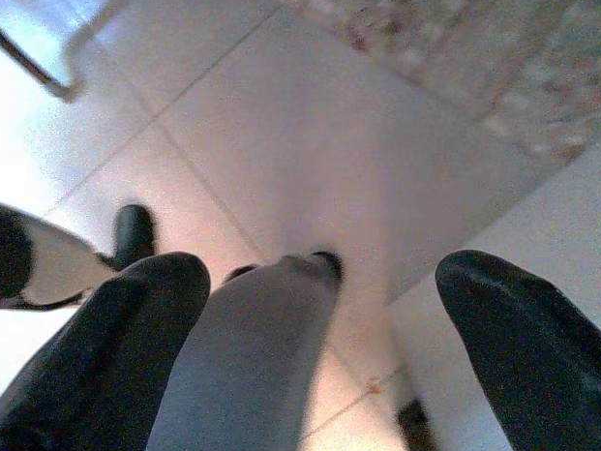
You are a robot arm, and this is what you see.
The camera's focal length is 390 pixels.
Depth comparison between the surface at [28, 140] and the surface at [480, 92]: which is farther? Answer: the surface at [28, 140]
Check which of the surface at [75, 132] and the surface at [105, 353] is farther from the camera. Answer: the surface at [75, 132]
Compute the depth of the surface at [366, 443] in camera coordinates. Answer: around 645 millimeters
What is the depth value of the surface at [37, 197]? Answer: around 718 millimeters
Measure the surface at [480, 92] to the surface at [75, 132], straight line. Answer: around 691 millimeters
